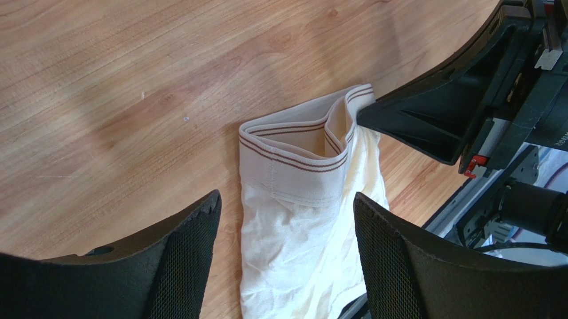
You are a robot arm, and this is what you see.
Measured from the camera, the point at [159, 23] is 0.160 m away.
The z-distance from the camera to the point at [464, 280] is 0.057 m.
Looking through the camera, the point at [522, 35] is about 0.141 m away.
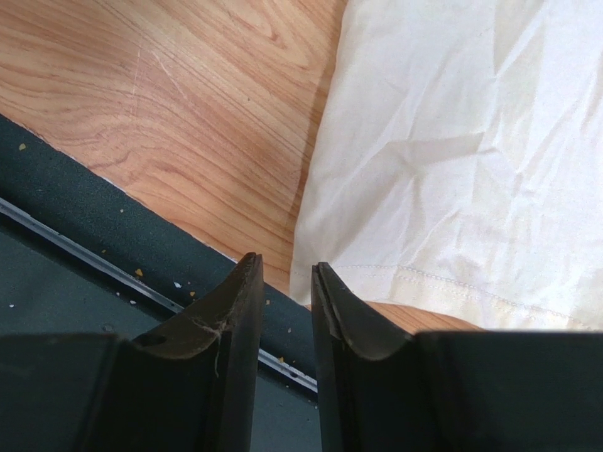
Measured from the camera, the point at [422, 23] is 0.153 m away.
The z-distance from the camera to the point at [530, 307] is 0.197 m.
Looking through the camera, the point at [335, 219] is about 0.168 m away.
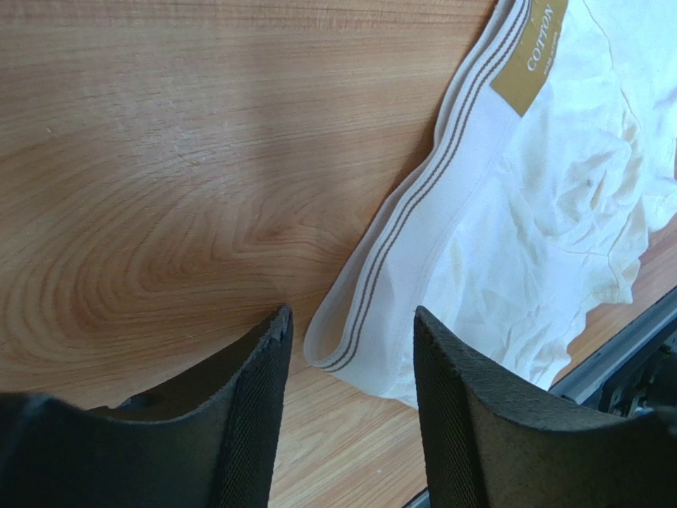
Measured from the camera, the point at [225, 286] is 0.136 m away.
The z-distance from the camera to the point at [135, 260] is 0.118 m.
Looking through the camera, the point at [49, 136] is about 0.099 m away.
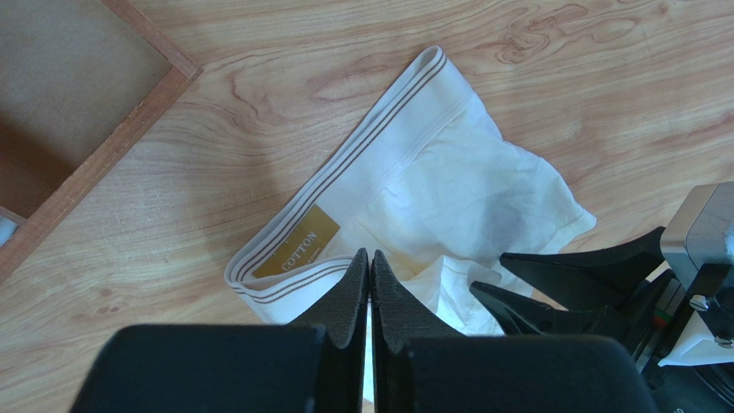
Measured from the camera, the point at [501, 228] is 0.294 m away.
The z-distance from the camera to the point at [420, 37] is 0.223 m.
Looking through the camera, the point at [399, 271] is about 0.268 m away.
